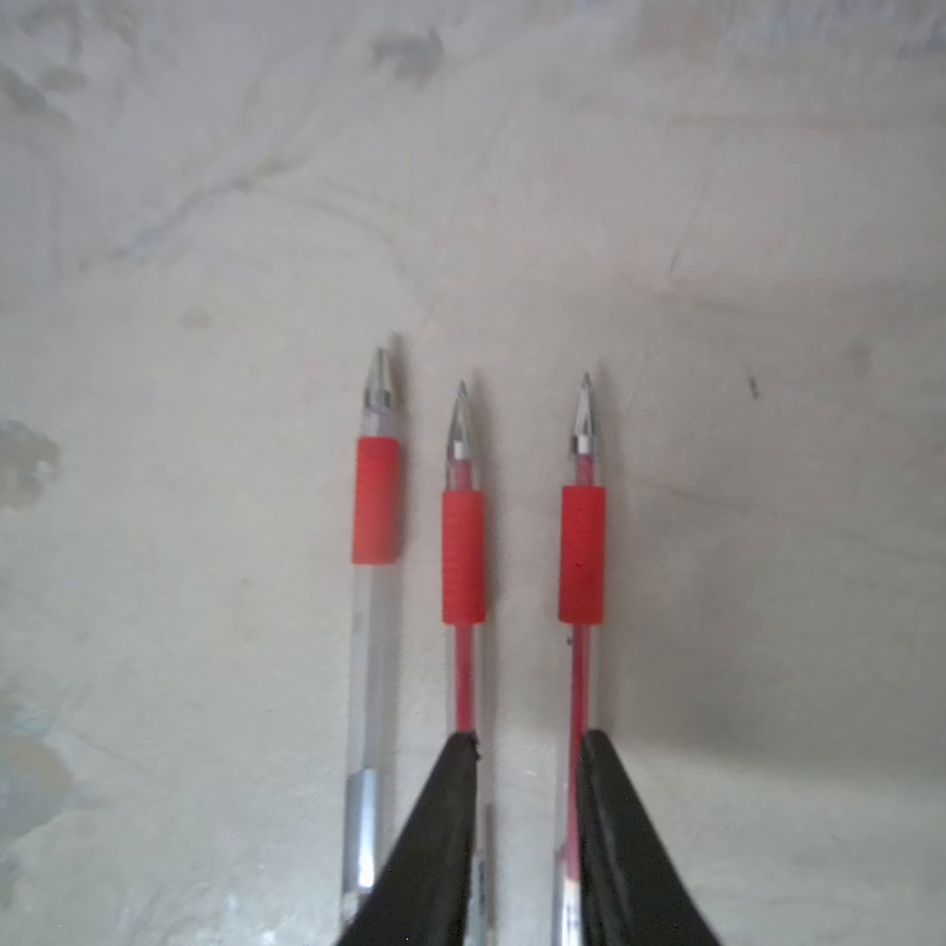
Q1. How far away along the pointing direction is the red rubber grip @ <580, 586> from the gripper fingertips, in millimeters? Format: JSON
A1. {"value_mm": 36}

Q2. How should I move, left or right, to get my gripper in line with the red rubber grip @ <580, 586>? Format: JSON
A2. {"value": "right"}

